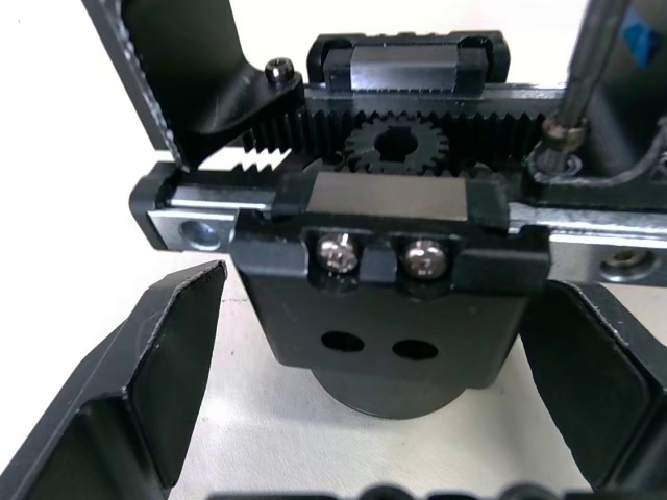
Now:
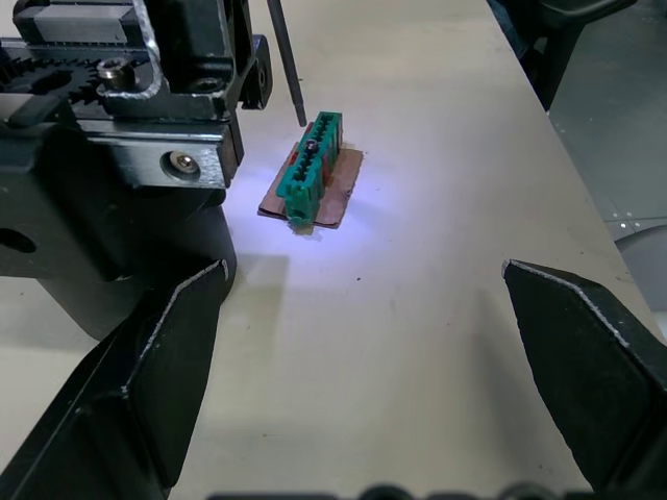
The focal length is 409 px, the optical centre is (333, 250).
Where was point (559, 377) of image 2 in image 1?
on the gripper
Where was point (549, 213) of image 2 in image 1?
out of view
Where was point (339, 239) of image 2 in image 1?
hidden
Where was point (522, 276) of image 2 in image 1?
on the gripper
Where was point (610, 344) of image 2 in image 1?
on the gripper
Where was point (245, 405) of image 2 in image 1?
[495, 478]
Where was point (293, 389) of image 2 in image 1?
[545, 458]
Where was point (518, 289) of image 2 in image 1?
on the gripper
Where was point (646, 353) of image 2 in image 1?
on the gripper
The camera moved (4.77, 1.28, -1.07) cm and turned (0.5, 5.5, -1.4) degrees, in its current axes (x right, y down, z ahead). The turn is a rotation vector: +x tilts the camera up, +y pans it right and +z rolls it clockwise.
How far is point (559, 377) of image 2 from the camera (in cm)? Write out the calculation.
Same point in image 1: it moves with the camera, so can't triangulate
Depth ≈ 7.8 cm
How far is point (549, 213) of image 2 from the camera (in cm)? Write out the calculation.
Same point in image 1: out of view, so can't triangulate
Depth ≈ 14.4 cm
